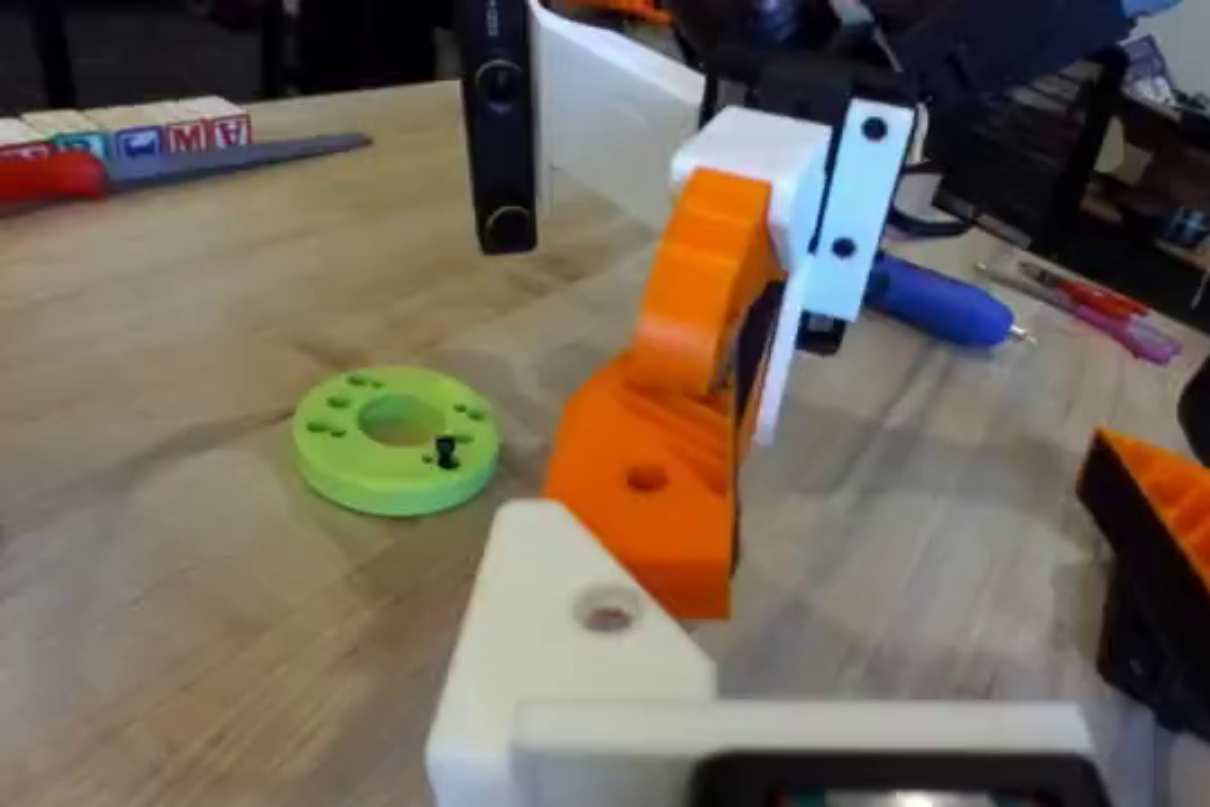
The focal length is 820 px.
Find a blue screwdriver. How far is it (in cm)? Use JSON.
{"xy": [924, 299], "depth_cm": 63.8}
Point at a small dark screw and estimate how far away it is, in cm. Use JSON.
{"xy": [444, 444], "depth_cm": 35.9}
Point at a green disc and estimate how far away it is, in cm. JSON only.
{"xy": [386, 415], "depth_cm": 38.9}
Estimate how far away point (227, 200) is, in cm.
51.8
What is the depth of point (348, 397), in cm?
37.7
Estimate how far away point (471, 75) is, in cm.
32.4
